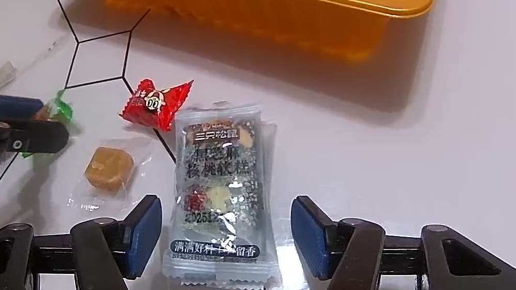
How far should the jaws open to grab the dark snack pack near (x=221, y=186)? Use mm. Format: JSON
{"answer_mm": 40}

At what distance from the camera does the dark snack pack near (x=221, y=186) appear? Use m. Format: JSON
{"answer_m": 0.161}

